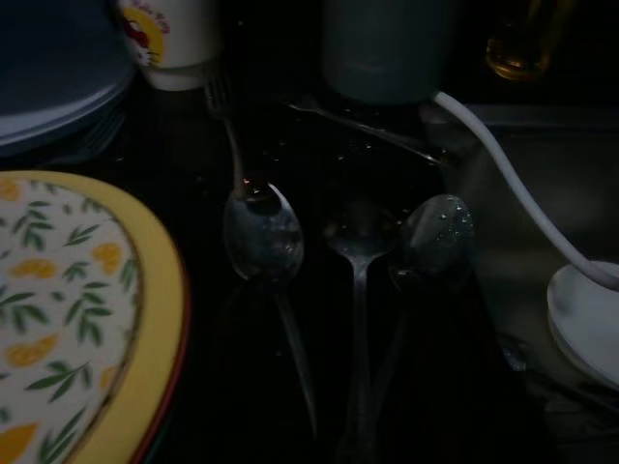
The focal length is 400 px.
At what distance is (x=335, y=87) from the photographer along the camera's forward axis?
0.330 metres

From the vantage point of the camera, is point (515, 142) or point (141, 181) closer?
point (141, 181)

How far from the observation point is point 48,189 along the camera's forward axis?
195 millimetres

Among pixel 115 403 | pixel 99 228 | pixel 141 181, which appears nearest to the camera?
pixel 115 403

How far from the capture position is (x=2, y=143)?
0.250m

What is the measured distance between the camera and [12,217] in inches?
7.30

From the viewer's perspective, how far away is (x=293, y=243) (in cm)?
20.1

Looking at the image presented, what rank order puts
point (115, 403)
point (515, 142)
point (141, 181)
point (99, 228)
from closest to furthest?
point (115, 403) < point (99, 228) < point (141, 181) < point (515, 142)

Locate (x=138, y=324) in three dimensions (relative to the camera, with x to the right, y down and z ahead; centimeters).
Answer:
(-6.7, 3.6, 15.1)

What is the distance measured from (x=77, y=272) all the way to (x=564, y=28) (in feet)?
1.363

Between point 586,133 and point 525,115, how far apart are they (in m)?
0.056

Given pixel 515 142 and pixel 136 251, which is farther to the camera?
pixel 515 142

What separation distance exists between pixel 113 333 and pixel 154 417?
3.9 cm

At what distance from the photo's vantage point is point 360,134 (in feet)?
0.931

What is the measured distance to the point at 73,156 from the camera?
0.261 m

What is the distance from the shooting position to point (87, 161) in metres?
0.257

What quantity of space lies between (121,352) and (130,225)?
0.062m

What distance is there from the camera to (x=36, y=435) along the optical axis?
0.415ft

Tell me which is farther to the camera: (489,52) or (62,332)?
(489,52)

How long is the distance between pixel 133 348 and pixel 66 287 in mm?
47

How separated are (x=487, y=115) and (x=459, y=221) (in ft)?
0.546

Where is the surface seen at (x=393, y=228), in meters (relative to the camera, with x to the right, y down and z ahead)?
(0.044, -0.002, 0.217)

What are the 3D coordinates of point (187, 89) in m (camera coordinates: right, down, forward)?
(-0.101, -0.115, 0.316)
